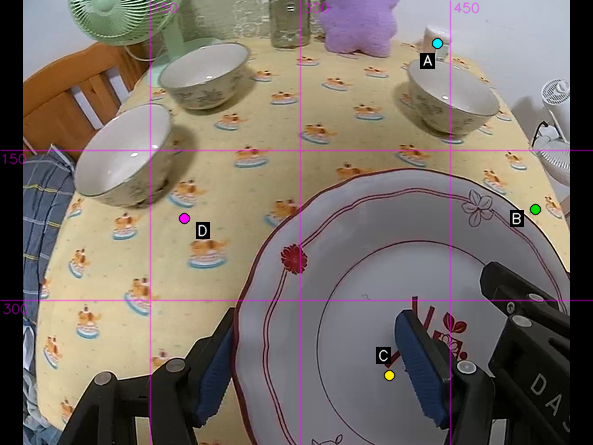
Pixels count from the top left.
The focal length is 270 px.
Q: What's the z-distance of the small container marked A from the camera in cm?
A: The small container marked A sits about 37.6 cm away.
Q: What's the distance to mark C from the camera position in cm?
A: Roughly 10.5 cm from the viewpoint.
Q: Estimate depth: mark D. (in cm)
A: Its depth is about 26.1 cm.
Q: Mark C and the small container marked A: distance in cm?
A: roughly 54.4 cm
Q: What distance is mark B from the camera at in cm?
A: Estimated at 24.8 cm.
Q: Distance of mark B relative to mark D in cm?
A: I'd say 42.5 cm.
